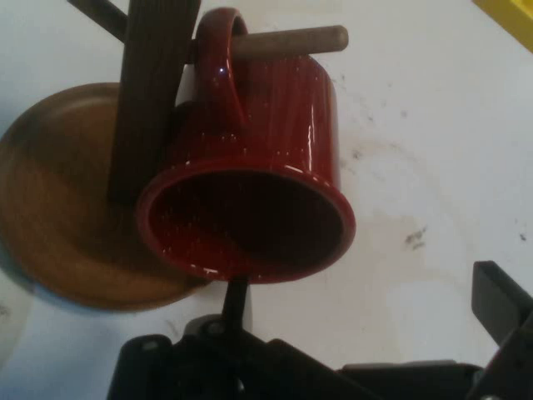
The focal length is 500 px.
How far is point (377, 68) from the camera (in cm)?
45.9
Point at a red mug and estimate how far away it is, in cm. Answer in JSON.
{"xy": [243, 200], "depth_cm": 29.0}
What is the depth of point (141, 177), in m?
0.265
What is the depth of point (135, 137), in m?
0.234
